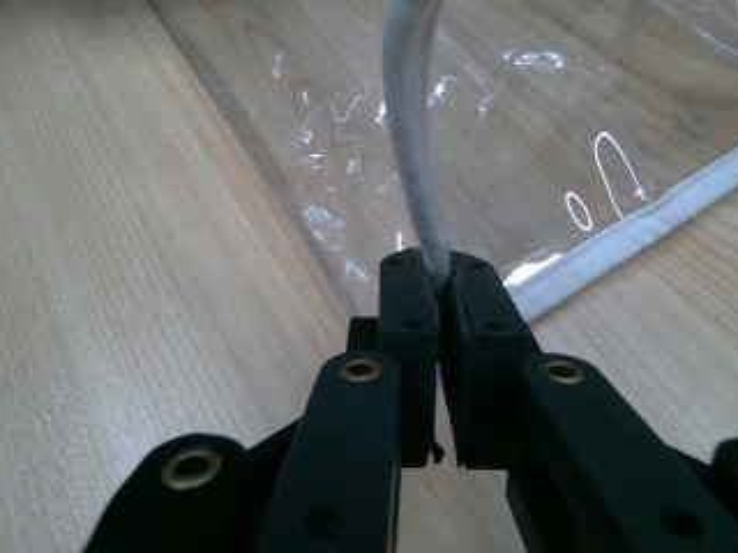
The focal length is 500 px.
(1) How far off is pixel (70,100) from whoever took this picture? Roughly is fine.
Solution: approx. 20 centimetres
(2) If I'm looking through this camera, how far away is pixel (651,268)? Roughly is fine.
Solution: approx. 15 centimetres
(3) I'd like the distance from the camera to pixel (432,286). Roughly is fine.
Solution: approx. 10 centimetres
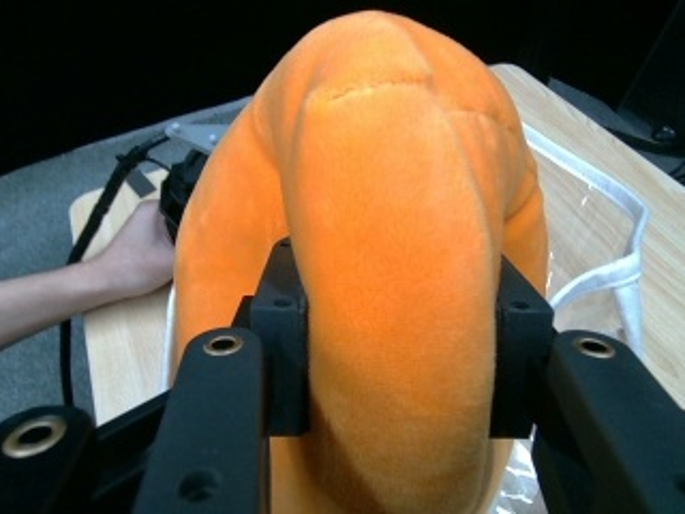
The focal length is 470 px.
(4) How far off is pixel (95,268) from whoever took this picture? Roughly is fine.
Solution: approx. 39 centimetres
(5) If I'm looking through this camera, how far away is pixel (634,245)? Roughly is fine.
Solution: approx. 20 centimetres
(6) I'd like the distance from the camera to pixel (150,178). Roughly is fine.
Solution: approx. 52 centimetres
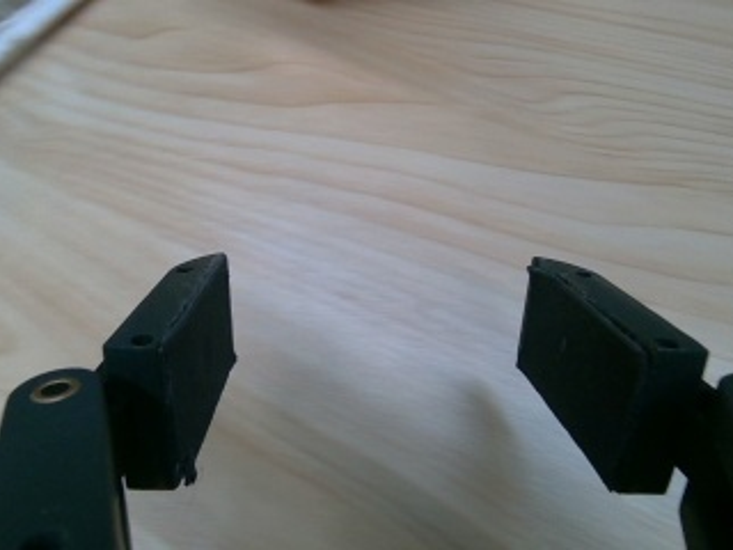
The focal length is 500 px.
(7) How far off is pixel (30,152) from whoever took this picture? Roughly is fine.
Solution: approx. 16 centimetres
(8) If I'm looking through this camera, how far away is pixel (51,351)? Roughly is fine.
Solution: approx. 12 centimetres
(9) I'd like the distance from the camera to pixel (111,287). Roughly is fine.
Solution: approx. 13 centimetres
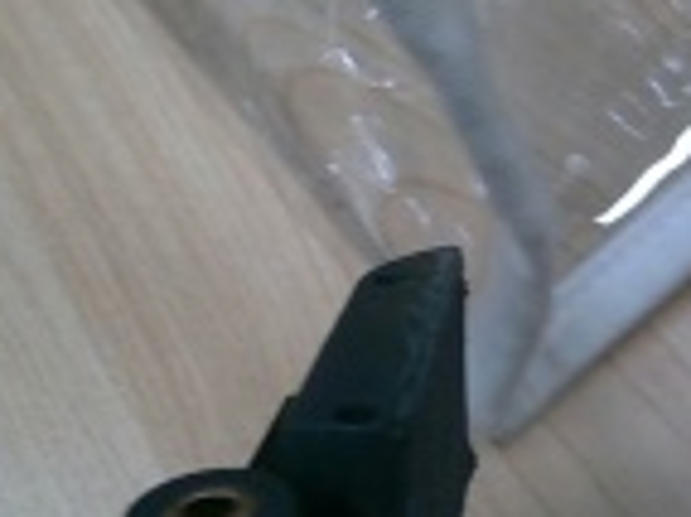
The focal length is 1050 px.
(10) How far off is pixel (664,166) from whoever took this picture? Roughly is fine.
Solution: approx. 14 centimetres
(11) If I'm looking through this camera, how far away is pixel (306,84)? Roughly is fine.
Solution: approx. 17 centimetres
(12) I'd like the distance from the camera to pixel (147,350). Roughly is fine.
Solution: approx. 15 centimetres
